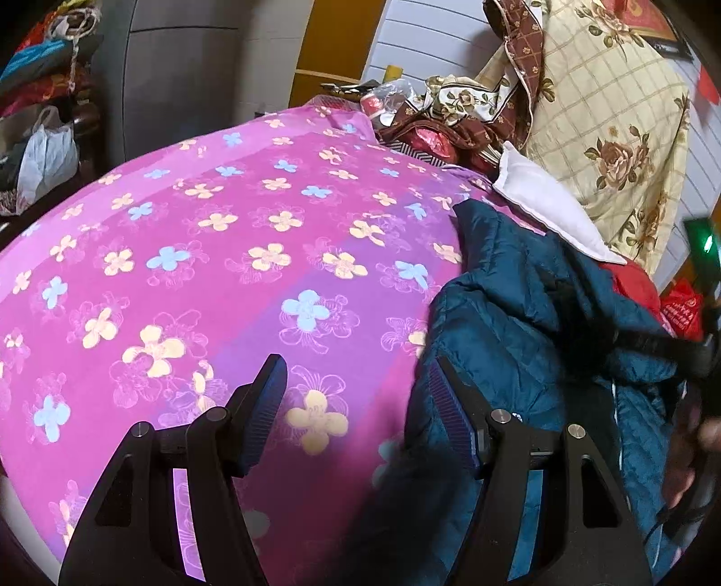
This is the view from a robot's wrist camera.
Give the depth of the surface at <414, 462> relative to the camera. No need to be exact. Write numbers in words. Thirteen centimetres.
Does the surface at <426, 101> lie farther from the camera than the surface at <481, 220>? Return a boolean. True
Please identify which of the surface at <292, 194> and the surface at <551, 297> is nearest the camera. The surface at <551, 297>.
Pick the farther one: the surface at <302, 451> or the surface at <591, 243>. The surface at <591, 243>.
